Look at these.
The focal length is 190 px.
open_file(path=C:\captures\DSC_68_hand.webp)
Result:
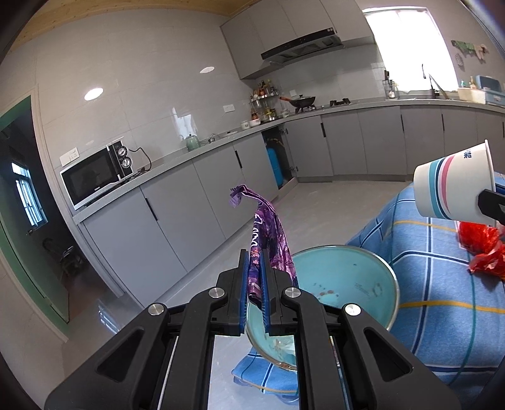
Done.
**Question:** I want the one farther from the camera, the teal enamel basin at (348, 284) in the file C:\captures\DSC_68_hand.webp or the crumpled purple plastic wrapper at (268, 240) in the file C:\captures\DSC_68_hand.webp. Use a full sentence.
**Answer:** Between the teal enamel basin at (348, 284) in the file C:\captures\DSC_68_hand.webp and the crumpled purple plastic wrapper at (268, 240) in the file C:\captures\DSC_68_hand.webp, the greater distance from the camera belongs to the teal enamel basin.

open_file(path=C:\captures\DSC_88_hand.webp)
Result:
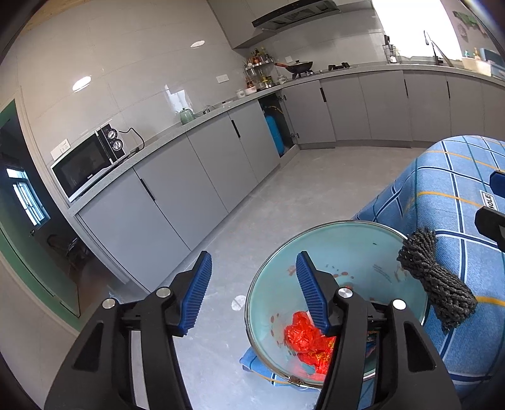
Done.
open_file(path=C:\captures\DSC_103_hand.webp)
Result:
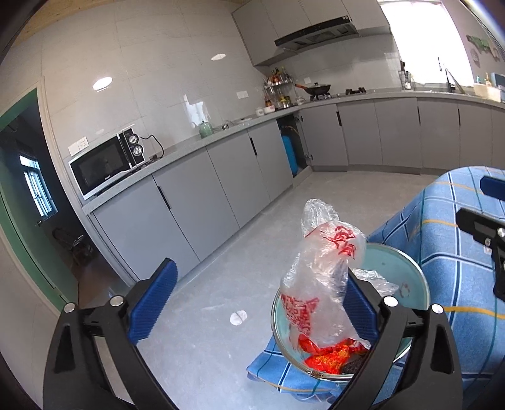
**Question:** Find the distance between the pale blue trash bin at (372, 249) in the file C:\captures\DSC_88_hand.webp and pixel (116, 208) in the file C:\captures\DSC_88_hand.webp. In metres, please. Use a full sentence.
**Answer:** The vector from the pale blue trash bin at (372, 249) in the file C:\captures\DSC_88_hand.webp to pixel (116, 208) in the file C:\captures\DSC_88_hand.webp has a length of 1.06 meters.

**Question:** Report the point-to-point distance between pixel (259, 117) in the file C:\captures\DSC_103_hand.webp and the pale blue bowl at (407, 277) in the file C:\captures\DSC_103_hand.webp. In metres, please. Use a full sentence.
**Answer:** The actual distance between pixel (259, 117) in the file C:\captures\DSC_103_hand.webp and the pale blue bowl at (407, 277) in the file C:\captures\DSC_103_hand.webp is close to 1.51 meters.

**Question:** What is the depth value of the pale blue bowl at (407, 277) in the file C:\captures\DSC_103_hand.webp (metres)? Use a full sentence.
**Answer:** The estimated depth of the pale blue bowl at (407, 277) in the file C:\captures\DSC_103_hand.webp from the camera is 0.20 meters.

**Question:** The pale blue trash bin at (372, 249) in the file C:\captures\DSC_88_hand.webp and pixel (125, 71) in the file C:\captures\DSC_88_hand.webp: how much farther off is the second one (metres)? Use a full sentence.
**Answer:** Subtracting the depth of the pale blue trash bin at (372, 249) in the file C:\captures\DSC_88_hand.webp from that of pixel (125, 71) in the file C:\captures\DSC_88_hand.webp gives 0.84 meters.

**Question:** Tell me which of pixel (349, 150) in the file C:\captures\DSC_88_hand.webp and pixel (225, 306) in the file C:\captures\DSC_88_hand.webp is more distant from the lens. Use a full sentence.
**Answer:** Of the two, pixel (349, 150) in the file C:\captures\DSC_88_hand.webp and pixel (225, 306) in the file C:\captures\DSC_88_hand.webp, the farther is pixel (349, 150) in the file C:\captures\DSC_88_hand.webp.

